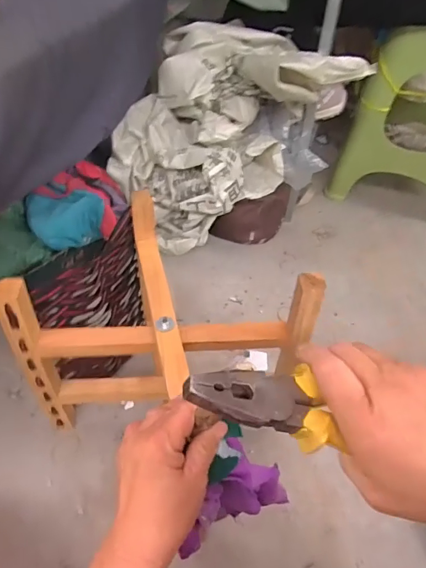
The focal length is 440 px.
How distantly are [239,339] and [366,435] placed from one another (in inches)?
13.84

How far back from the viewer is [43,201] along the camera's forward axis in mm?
864

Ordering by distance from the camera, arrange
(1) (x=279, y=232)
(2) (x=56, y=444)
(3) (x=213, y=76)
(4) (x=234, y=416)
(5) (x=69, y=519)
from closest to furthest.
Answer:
(4) (x=234, y=416)
(5) (x=69, y=519)
(2) (x=56, y=444)
(3) (x=213, y=76)
(1) (x=279, y=232)

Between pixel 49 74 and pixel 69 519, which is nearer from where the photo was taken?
pixel 49 74

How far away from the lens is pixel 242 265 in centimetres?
102.0

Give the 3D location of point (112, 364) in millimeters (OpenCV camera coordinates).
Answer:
(-173, 138, 755)

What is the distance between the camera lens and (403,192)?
44.98 inches

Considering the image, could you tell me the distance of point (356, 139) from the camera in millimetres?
1113

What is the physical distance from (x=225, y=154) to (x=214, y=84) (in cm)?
14.2

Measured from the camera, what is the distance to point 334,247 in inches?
40.17

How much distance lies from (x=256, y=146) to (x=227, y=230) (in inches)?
7.33

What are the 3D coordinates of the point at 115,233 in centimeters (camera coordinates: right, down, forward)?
(-13.9, -7.2, 62.8)

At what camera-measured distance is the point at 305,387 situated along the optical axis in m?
0.259

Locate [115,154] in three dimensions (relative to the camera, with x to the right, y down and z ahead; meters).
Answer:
(-0.197, -0.260, 0.885)

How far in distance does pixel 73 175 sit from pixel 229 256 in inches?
15.20

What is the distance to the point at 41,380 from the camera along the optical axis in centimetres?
61.4

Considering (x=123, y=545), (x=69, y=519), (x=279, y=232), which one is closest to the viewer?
(x=123, y=545)

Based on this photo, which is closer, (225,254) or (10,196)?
(10,196)

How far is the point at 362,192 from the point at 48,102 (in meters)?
0.852

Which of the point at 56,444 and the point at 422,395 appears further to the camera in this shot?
the point at 56,444

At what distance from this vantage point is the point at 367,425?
0.234 m

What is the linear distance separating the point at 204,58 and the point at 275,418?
32.11 inches

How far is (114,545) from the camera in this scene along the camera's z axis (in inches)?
11.99
